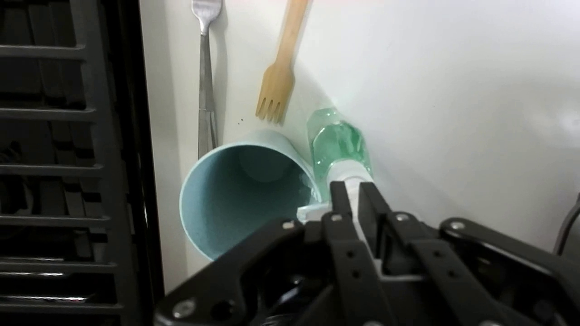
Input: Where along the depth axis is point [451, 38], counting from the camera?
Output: Somewhere near 30 centimetres.
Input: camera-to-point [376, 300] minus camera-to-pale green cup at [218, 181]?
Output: About -19 centimetres.
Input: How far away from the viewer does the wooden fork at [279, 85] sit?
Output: Maybe 31 centimetres.
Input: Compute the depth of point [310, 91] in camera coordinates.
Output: I'd say 31 centimetres.
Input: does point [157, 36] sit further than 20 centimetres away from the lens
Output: Yep
